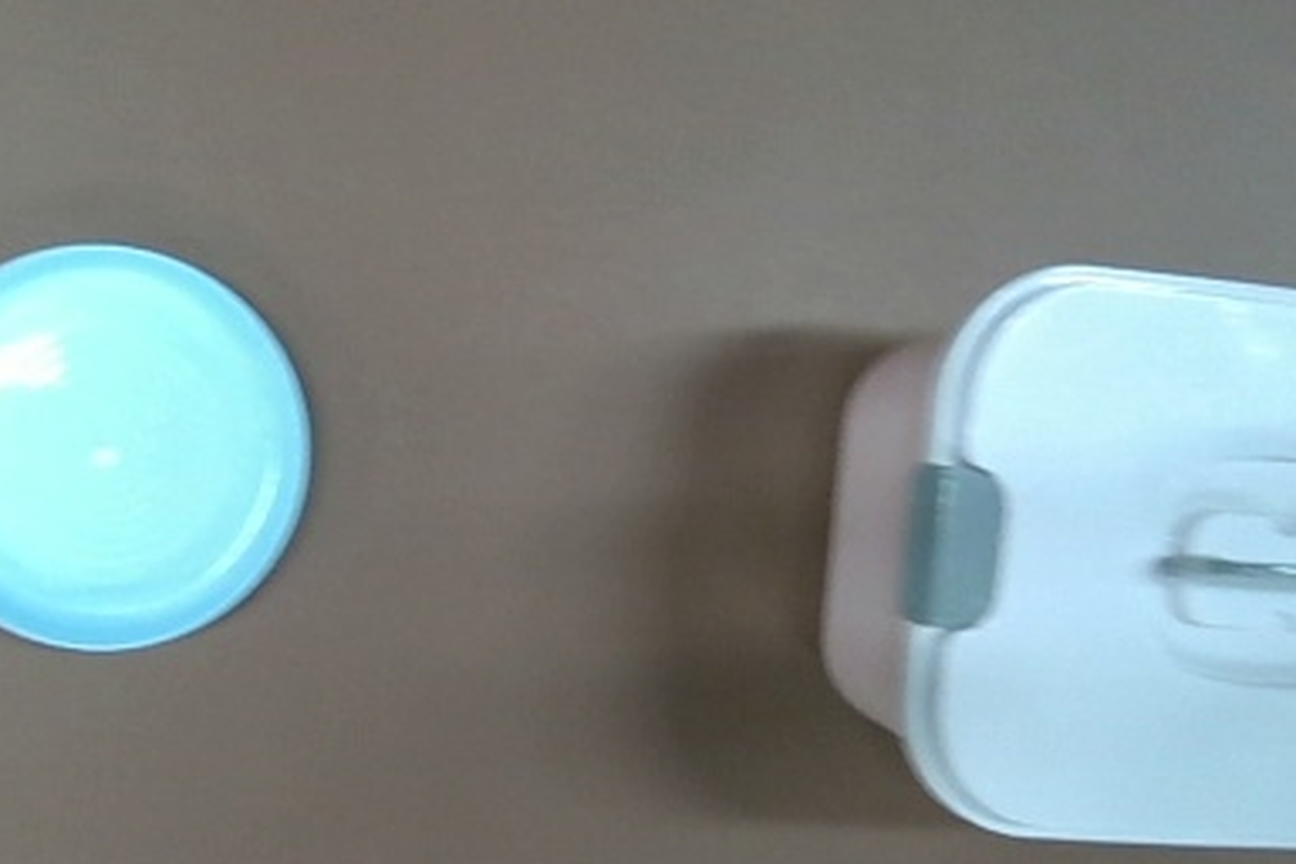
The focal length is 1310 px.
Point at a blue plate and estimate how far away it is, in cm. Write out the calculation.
Location: (99, 447)
Opposite edges: (97, 248), (97, 649)
Size in the image = 649 - 248 = 401 px
True size: about 18.4 cm
Depth = focal length * true size / size in the image = 1310 * 18.4 / 401 = 60.1 cm
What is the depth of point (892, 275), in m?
0.67
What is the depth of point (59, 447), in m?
0.61
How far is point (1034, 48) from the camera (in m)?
0.68
